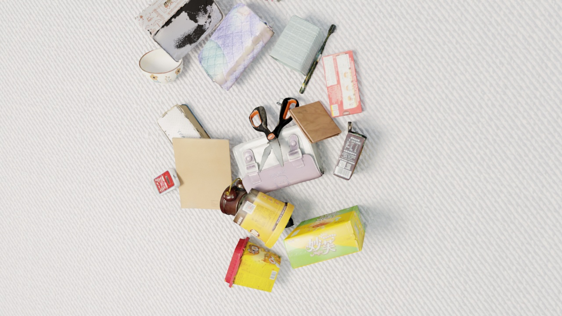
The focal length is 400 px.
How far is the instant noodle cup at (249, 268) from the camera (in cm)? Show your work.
Opposite edges: (248, 237), (230, 287)
Actual size parallel to the image plane ≈ 13.8 cm
Size in pixels = √((248 − 230)² + (287 − 237)²) = 53 px
Distance from the camera = focal length × actual size / size in pixels = 400 × 13.8 / 53 = 104.2 cm
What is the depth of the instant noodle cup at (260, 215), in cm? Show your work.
Opposite edges: (241, 204), (285, 228)
Actual size parallel to the image plane ≈ 12.0 cm
Size in pixels = √((285 − 241)² + (228 − 204)²) = 50 px
Distance from the camera = focal length × actual size / size in pixels = 400 × 12.0 / 50 = 96.0 cm
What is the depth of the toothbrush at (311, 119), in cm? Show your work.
Opposite edges: (289, 111), (341, 131)
Actual size parallel to the image plane ≈ 14.2 cm
Size in pixels = √((341 − 289)² + (131 − 111)²) = 56 px
Distance from the camera = focal length × actual size / size in pixels = 400 × 14.2 / 56 = 101.4 cm
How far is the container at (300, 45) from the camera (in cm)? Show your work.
Opposite edges: (309, 22), (286, 66)
Actual size parallel to the image plane ≈ 12.2 cm
Size in pixels = √((309 − 286)² + (66 − 22)²) = 50 px
Distance from the camera = focal length × actual size / size in pixels = 400 × 12.2 / 50 = 97.6 cm
